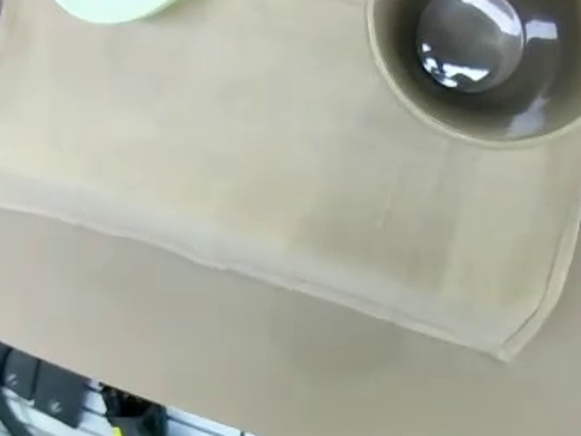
the depth at the brown cup located at (500, 19)? A rough figure will do. 29 cm
Estimate, in the real 3D scene, the distance from the brown cup located at (500, 19) to the surface at (534, 312). A rough figure will do. 18 cm
how far apart the surface at (362, 292) and the surface at (437, 421)
A rough figure will do. 11 cm
What's the straight distance from the surface at (74, 394) over to the surface at (164, 94)? A rough figure will do. 41 cm
Of the two, the surface at (362, 292) and the surface at (74, 394), which one is farther back? the surface at (74, 394)
Checking: how far is the surface at (164, 94) from my camera right now? A rough figure will do. 38 cm
